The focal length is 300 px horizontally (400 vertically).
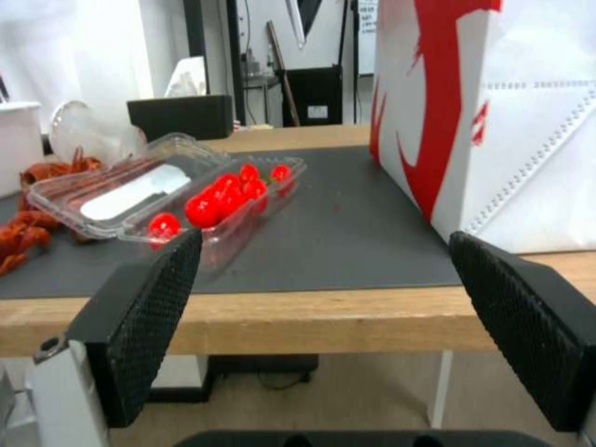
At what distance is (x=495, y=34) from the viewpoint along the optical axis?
18.9 centimetres

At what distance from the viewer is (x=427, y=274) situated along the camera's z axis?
0.223m

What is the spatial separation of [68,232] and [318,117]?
2.550 m

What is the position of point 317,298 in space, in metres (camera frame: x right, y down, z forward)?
(0.013, 0.039, 0.209)

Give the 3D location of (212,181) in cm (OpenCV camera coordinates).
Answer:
(-10.8, -3.9, 37.4)

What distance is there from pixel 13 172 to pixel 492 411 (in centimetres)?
134.2

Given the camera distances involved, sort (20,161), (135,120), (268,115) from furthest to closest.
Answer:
(268,115), (135,120), (20,161)

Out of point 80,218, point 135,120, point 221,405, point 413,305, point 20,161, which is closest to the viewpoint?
point 413,305

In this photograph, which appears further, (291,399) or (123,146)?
(291,399)

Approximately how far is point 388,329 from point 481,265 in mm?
98

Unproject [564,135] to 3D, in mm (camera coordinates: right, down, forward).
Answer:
(182, -46, 205)

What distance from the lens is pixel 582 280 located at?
0.672 feet

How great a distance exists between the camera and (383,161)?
1.360 ft

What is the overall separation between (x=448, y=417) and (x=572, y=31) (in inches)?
41.91

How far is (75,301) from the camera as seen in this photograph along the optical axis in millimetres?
226

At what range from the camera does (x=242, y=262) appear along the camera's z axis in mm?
254

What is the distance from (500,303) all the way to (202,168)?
15.50 inches

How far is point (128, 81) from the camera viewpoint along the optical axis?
0.763m

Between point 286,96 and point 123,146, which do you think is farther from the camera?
point 286,96

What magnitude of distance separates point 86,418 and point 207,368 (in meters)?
1.177

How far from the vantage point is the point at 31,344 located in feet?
0.697

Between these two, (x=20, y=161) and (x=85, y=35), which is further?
(x=85, y=35)

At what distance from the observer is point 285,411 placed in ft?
3.481
